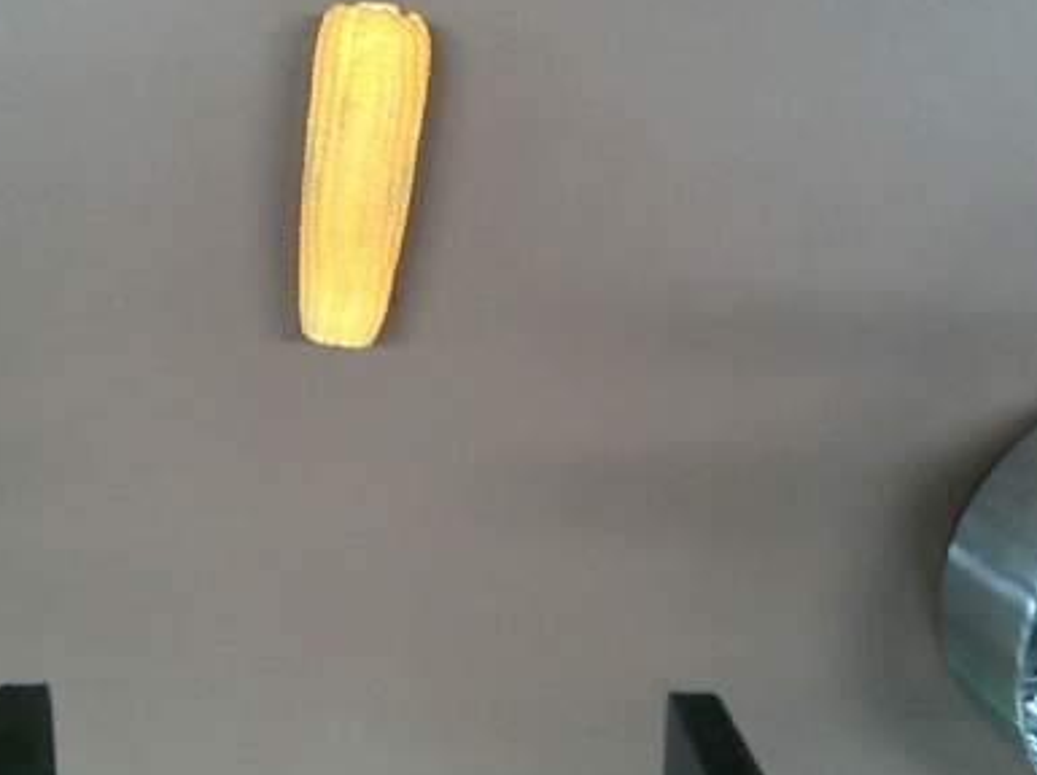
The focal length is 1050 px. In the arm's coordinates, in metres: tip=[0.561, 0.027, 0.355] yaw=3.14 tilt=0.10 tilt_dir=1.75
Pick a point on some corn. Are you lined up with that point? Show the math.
Corn: at (362, 173)
Going straight down, the gripper lands at: (394, 304)
Gap right in the image ≈ -0.012 m
Gap up in the image ≈ 0.066 m
Image right, in the arm's axes = (cos(yaw), sin(yaw)) = (cos(3.14), sin(3.14)) = (-1.000, 0.002)
Image up, in the arm's axes = (-sin(yaw), cos(yaw)) = (-0.002, -1.000)
Move = gap right × image right + gap up × image up = -0.012 × (-1.000, 0.002) + 0.066 × (-0.002, -1.000) = (0.012, -0.066) m
Goal = tip + move = (0.561, 0.027) + (0.012, -0.066) = (0.573, -0.039) m
Distance to move = √(0.012² + (-0.066)²) = 0.067 m
Lined up (within 0.02 m)? 0.067 ≥ 0.02, so no
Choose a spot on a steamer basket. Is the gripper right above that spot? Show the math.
Steamer basket: at (1011, 577)
Going straight down, the gripper lands at: (394, 304)
Gap right in the image ≈ 0.293 m
Gap up in the image ≈ -0.129 m
Image right, in the arm's axes = (cos(yaw), sin(yaw)) = (cos(3.14), sin(3.14)) = (-1.000, 0.002)
Image up, in the arm's axes = (-sin(yaw), cos(yaw)) = (-0.002, -1.000)
Move = gap right × image right + gap up × image up = 0.293 × (-1.000, 0.002) + (-0.129) × (-0.002, -1.000) = (-0.293, 0.130) m
Goal = tip + move = (0.561, 0.027) + (-0.293, 0.130) = (0.268, 0.157) m
Distance to move = √((-0.293)² + 0.130²) = 0.321 m
Lined up (within 0.02 m)? 0.321 ≥ 0.02, so no
